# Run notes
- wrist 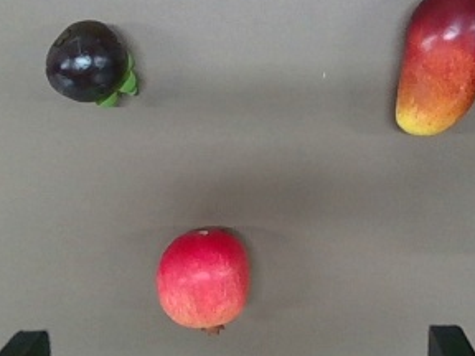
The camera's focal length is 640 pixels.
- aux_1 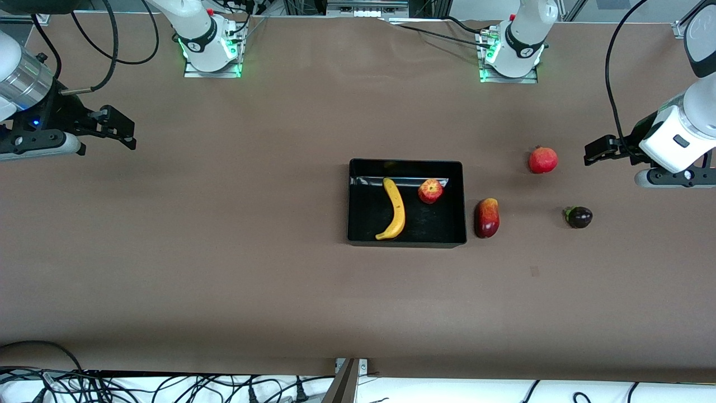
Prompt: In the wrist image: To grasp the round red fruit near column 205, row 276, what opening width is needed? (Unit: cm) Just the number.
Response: 7.6

